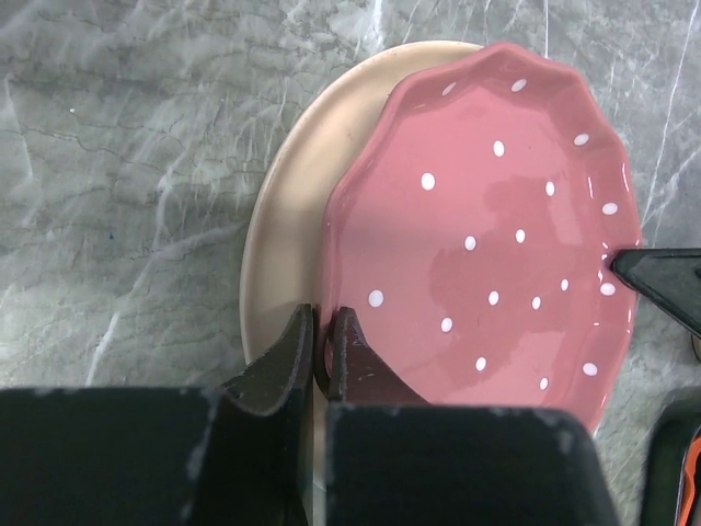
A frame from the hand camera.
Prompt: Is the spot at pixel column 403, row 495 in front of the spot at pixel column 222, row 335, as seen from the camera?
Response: yes

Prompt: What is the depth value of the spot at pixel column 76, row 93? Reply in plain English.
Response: Seen from the camera, the spot at pixel column 76, row 93 lies at a depth of 4.9 inches.

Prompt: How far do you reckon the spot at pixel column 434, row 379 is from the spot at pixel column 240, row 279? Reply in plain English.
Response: The actual distance between the spot at pixel column 434, row 379 and the spot at pixel column 240, row 279 is close to 3.6 inches.

